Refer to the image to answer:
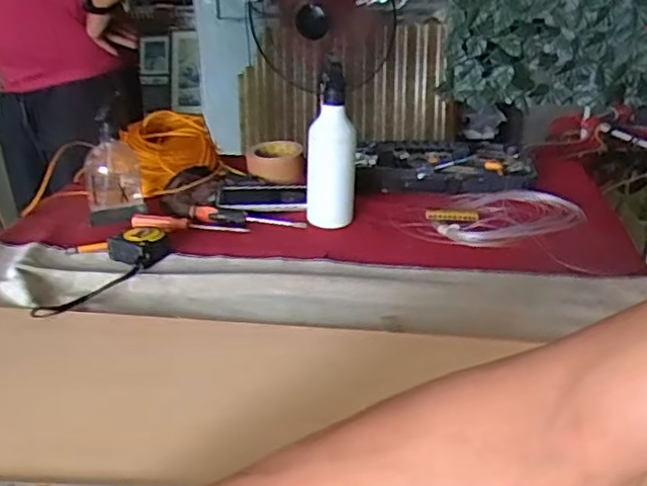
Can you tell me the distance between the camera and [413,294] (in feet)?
2.586

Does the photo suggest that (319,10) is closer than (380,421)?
No

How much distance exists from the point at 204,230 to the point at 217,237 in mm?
36

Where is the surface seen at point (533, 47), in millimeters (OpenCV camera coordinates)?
(517, -482, 1595)

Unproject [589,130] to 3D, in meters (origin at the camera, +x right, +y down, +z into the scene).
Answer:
(0.866, -0.366, 2.105)

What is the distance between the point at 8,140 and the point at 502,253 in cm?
132.4

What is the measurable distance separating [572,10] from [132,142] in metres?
1.086

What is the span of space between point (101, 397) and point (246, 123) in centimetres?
192.9

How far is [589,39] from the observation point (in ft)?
5.104

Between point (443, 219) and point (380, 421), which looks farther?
point (443, 219)

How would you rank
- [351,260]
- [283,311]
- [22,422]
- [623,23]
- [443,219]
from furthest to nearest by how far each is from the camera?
1. [623,23]
2. [443,219]
3. [351,260]
4. [283,311]
5. [22,422]

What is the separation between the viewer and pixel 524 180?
108.5cm

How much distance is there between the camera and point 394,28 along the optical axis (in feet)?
8.610

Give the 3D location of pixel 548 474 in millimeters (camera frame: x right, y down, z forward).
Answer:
(95, 97, 272)

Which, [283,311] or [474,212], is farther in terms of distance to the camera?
[474,212]

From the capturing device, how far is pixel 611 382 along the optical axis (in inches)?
9.91

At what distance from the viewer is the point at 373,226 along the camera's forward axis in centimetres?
99.9

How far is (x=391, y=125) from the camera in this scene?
2.698 meters

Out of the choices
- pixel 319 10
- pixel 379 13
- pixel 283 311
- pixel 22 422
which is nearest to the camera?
pixel 22 422

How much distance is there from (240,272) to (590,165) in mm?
1609

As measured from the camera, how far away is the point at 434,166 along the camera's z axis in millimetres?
1128

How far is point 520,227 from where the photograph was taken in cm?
95.7

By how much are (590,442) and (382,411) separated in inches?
3.70
